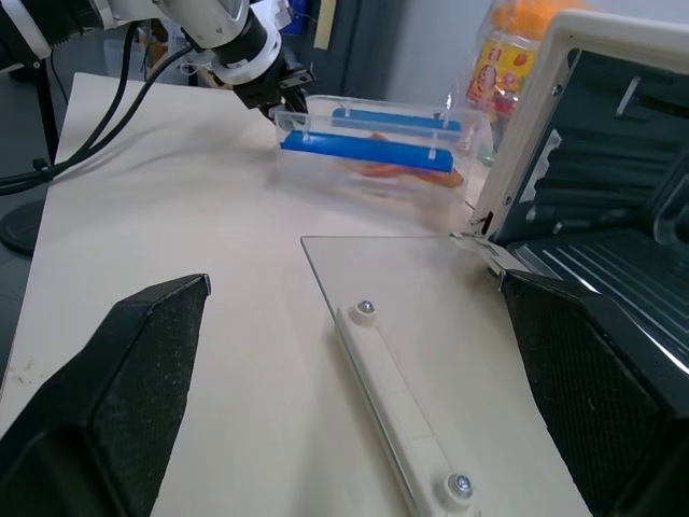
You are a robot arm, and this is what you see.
- Can you see the oven?
- Yes
